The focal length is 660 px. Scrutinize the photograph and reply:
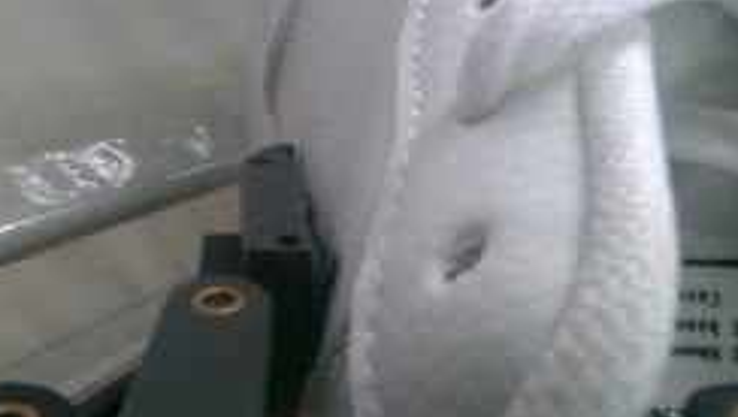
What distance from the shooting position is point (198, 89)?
48.5 cm

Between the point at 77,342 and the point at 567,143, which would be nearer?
the point at 567,143

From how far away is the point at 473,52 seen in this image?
2.90 inches

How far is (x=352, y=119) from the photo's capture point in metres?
0.100

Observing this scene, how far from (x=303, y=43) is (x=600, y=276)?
7.8 centimetres

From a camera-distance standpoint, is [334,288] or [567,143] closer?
[567,143]

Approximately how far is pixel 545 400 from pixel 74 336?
31.7 cm

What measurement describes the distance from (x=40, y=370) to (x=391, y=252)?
0.949 ft

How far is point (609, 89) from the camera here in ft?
0.222

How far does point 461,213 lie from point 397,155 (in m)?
0.013

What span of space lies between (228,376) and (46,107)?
380 millimetres

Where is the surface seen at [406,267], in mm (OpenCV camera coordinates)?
(4, 6, 71)

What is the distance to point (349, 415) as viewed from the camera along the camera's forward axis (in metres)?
0.072

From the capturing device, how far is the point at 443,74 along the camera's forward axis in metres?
0.079

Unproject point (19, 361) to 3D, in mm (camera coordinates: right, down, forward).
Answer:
(-169, 74, 296)

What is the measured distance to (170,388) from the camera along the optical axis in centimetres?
6.3

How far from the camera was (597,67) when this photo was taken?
2.73 inches

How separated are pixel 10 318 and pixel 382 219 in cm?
29.5

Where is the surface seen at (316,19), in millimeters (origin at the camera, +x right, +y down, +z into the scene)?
(-10, -34, 116)

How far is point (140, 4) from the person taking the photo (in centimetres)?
47.1

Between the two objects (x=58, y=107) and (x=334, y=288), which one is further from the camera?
(x=58, y=107)

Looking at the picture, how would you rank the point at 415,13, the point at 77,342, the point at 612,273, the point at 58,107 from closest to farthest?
the point at 612,273, the point at 415,13, the point at 77,342, the point at 58,107

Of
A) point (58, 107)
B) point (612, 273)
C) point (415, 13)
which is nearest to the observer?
point (612, 273)
